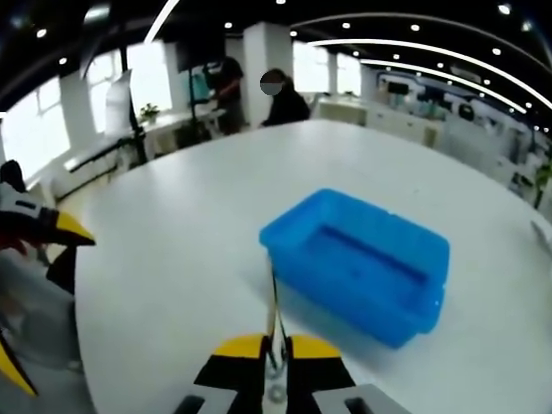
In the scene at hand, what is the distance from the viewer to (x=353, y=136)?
75.1 cm

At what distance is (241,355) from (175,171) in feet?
1.713

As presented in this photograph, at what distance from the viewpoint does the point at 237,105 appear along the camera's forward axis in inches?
96.59

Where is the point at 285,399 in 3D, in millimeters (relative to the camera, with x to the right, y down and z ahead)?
(7, 140, 108)

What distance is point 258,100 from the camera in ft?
12.155

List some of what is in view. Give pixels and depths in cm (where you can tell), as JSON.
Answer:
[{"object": "container", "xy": [362, 261], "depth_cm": 22.3}, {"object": "tweezers", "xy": [272, 302]}]

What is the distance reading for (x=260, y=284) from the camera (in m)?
0.207

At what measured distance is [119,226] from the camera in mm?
308

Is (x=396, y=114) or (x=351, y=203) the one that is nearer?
(x=351, y=203)

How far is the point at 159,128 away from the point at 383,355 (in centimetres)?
221.2

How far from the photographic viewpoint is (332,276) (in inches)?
5.92

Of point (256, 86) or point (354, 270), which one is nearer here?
point (354, 270)

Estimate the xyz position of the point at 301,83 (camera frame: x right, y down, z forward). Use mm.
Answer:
(603, -2989, 4465)

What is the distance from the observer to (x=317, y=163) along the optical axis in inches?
19.36

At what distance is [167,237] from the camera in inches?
10.85

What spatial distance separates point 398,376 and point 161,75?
15.095 feet

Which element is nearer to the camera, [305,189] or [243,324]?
[243,324]

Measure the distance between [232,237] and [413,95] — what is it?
18.821ft
